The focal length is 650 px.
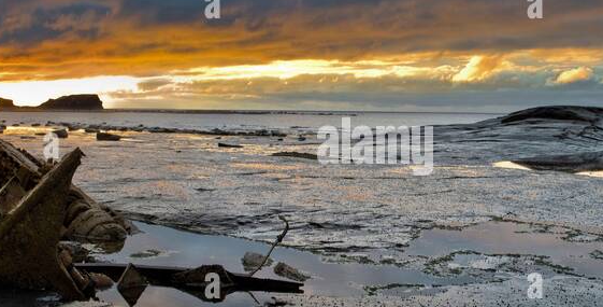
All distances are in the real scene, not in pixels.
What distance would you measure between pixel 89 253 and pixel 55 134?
3226 cm

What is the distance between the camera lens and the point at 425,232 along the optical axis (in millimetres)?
8818

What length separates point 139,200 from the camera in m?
12.2

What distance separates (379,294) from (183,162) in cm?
1588

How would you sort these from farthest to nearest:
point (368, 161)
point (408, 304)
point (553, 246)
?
point (368, 161)
point (553, 246)
point (408, 304)

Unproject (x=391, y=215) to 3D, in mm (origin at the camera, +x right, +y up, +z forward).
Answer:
(1460, -995, 10120)

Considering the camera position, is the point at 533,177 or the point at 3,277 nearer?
the point at 3,277

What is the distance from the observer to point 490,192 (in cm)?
1310

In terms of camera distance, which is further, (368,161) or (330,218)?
(368,161)

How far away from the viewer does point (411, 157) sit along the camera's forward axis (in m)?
22.9

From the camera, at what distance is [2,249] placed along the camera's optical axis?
6.10 m

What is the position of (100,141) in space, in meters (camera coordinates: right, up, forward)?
(-9.81, 0.51, 33.61)

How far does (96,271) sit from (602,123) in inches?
1237

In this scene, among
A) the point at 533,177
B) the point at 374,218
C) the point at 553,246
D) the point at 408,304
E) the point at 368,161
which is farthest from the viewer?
the point at 368,161

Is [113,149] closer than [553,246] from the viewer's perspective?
No

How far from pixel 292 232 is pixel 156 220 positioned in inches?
98.2

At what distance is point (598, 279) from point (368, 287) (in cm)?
234

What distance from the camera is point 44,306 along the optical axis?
5548mm

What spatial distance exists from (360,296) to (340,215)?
14.6ft

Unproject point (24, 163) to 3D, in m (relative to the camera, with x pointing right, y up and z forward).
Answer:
(-3.70, -0.16, 9.26)

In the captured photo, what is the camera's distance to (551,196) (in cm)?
1235

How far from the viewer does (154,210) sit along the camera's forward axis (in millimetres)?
11146

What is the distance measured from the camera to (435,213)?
10.3 meters
